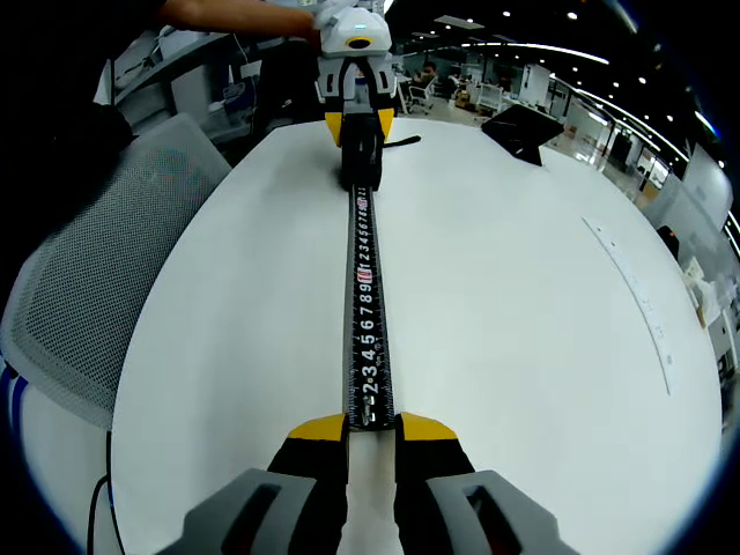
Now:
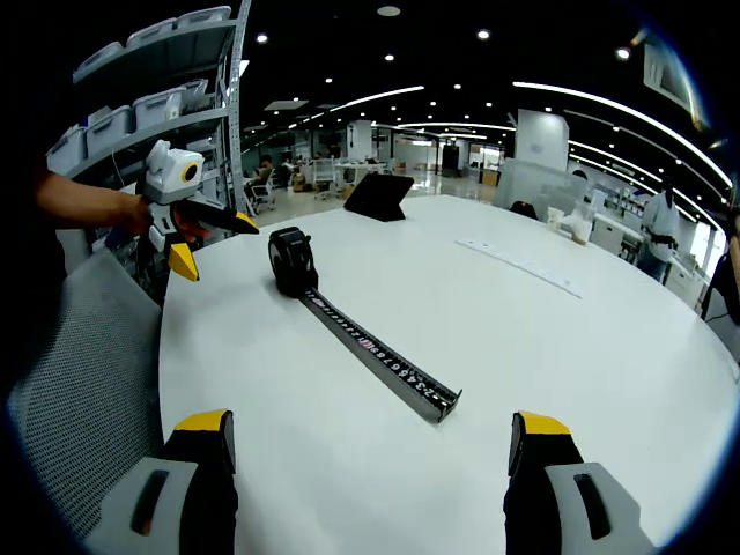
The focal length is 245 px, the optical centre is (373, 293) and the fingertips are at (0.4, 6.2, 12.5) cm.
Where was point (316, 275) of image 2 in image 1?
[379, 174]
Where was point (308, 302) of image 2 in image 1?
[352, 199]
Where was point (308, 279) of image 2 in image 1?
[368, 175]
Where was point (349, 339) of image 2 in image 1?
[352, 260]
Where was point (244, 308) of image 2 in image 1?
[296, 187]
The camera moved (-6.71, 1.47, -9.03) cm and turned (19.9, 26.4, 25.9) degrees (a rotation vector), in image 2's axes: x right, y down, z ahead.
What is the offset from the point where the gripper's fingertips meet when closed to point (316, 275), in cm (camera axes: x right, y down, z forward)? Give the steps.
In image 1: (379, 174)
Lens distortion: small
Without the rotation = (379, 174) rotated by (-19.9, -26.4, -25.9) degrees = (229, 293)
Shift in x = 229 − 316 = -87 px
Pixels from centre = 229 − 373 = -144 px
Depth = (focal length × move right − pixels from centre × move ahead) ÷ shift = (245 × (-6.71) − (-144) × (-9.03)) ÷ (-87) = (-1643.95 − 1300.32) ÷ (-87) = -2944.27 ÷ (-87) = 33.8 cm
Right of the camera ≈ -8.1 cm
Down from the camera ≈ -2.5 cm
Offset = (right, down, depth) − fingertips = (-8.1, -2.5, 33.8) − (0.4, 6.2, 12.5) = (-8.5, -8.7, 21.3) cm
If I closed now, would that point be between the fingertips? no
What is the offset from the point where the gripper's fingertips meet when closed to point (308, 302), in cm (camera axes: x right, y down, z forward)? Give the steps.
In image 1: (352, 199)
Lens distortion: small
Without the rotation = (352, 199) rotated by (-19.9, -26.4, -25.9) degrees = (206, 327)
Shift in x = 206 − 308 = -102 px
Pixels from centre = 206 − 373 = -167 px
Depth = (focal length × move right − pixels from centre × move ahead) ÷ shift = (245 × (-6.71) − (-167) × (-9.03)) ÷ (-102) = (-1643.95 − 1508.01) ÷ (-102) = -3151.96 ÷ (-102) = 30.9 cm
Right of the camera ≈ -8.5 cm
Down from the camera ≈ 1.1 cm
Offset = (right, down, depth) − fingertips = (-8.5, 1.1, 30.9) − (0.4, 6.2, 12.5) = (-8.9, -5.1, 18.4) cm
If I closed now, would that point be between the fingertips? no
